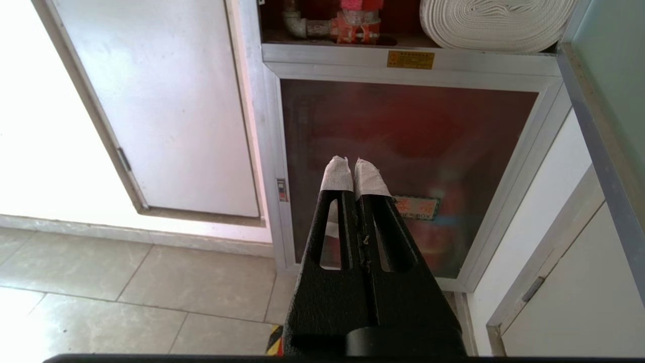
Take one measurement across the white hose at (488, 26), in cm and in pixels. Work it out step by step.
Actual size ~ 26.2 cm
Edge pixels: (422, 26), (565, 26)
Apparent size = 565 - 422 = 143 px
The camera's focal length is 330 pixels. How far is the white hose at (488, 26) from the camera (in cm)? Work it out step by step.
Depth = focal length * actual size / apparent size = 330 * 26.2 / 143 = 60.5 cm
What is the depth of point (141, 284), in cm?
135.7
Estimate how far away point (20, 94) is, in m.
1.10
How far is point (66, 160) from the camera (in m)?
1.27
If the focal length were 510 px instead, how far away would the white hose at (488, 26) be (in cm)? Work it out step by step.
Depth = focal length * actual size / apparent size = 510 * 26.2 / 143 = 93.4 cm
